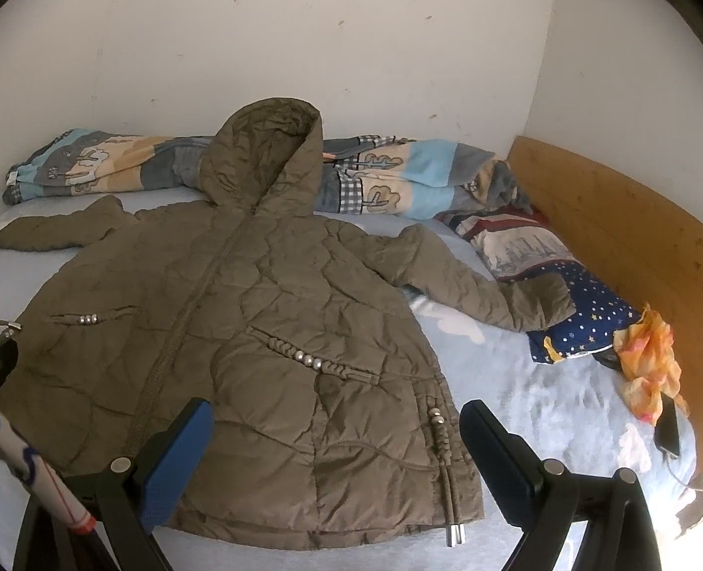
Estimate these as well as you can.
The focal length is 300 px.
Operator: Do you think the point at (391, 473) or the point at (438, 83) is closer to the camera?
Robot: the point at (391, 473)
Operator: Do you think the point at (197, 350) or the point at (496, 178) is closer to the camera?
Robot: the point at (197, 350)
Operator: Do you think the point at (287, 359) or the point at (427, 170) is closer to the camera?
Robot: the point at (287, 359)
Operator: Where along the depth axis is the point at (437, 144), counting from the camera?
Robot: approx. 30.6 inches
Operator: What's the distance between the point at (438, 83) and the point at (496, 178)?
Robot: approx. 23.2 inches
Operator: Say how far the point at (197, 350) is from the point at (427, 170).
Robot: approx. 27.9 inches
